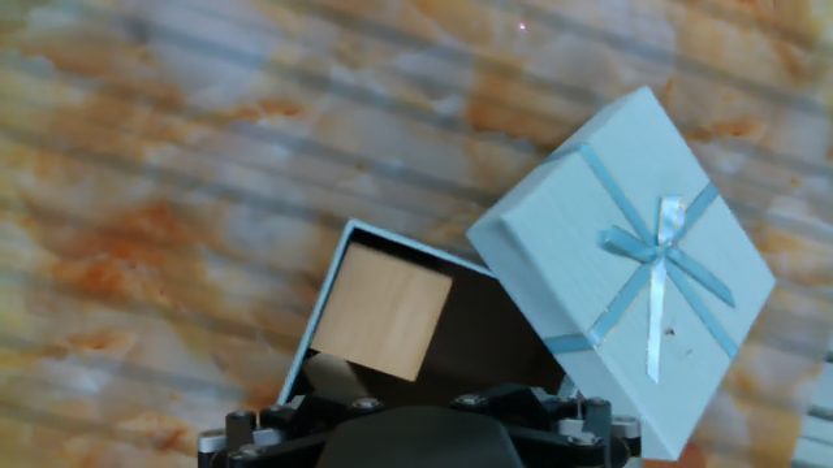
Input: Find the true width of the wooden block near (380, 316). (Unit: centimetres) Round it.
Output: 6 cm
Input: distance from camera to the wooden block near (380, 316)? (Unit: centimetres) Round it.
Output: 31 cm
